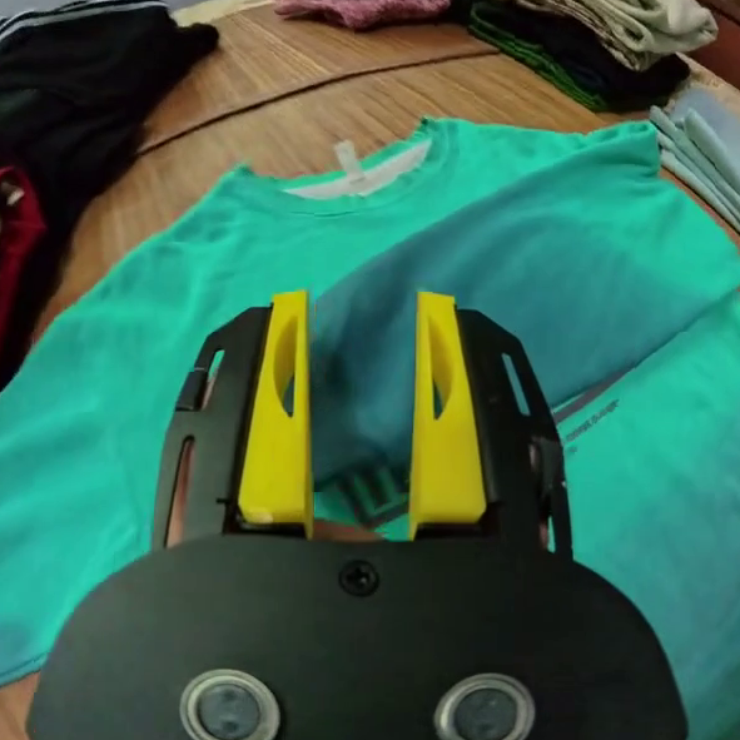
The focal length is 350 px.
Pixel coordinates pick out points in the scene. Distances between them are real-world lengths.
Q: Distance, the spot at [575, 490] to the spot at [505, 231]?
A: roughly 20.7 centimeters
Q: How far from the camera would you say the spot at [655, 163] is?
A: The depth is 27.8 centimeters.
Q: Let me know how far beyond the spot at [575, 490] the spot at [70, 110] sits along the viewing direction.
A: That's about 4.2 centimeters.
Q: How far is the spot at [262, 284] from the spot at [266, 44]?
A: Straight line: 57.1 centimeters.
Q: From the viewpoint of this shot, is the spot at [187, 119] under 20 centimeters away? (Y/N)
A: N
